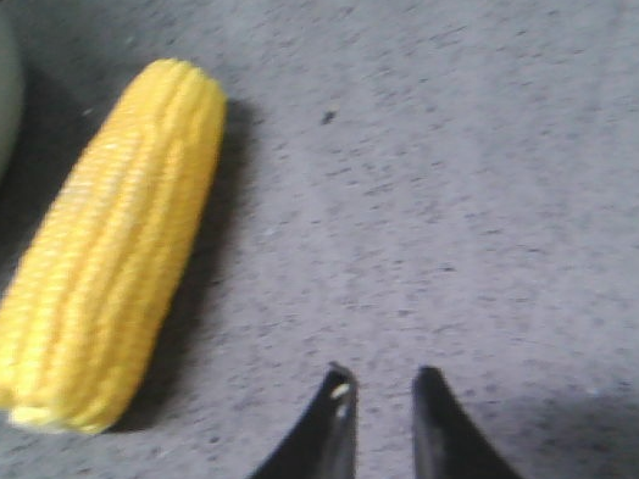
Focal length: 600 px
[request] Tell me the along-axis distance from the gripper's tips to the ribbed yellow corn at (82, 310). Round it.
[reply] Roughly 3 in
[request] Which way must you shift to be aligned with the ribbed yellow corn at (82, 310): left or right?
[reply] Left
